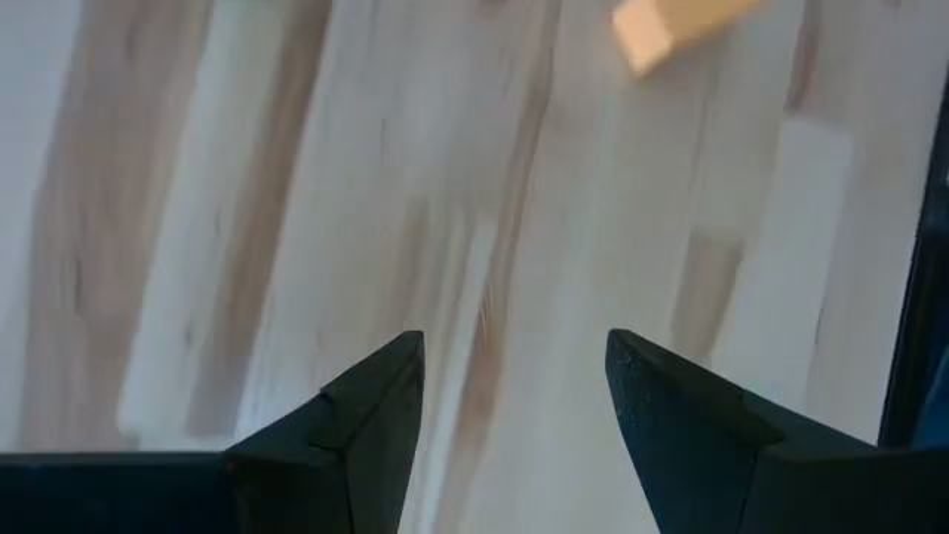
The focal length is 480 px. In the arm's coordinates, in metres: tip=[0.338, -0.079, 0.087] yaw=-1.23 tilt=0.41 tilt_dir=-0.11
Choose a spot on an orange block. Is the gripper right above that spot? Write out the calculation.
Orange block: pixel (657, 24)
Where the gripper would land: (457, 318)
Gap right in the picture ≈ 0.083 m
Gap up in the picture ≈ 0.127 m
Picture right, in the arm's axes = (cos(yaw), sin(yaw)) = (cos(-1.23), sin(-1.23)) = (0.334, -0.942)
Picture up, in the arm's axes = (-sin(yaw), cos(yaw)) = (0.942, 0.334)
Move = gap right × picture right + gap up × picture up = 0.083 × (0.334, -0.942) + 0.127 × (0.942, 0.334) = (0.147, -0.036) m
New position = tip + move = (0.338, -0.079) + (0.147, -0.036) = (0.485, -0.115) m
Length of the move = √(0.147² + (-0.036)²) = 0.151 m
Lined up (within 0.02 m)? 0.151 ≥ 0.02, so no
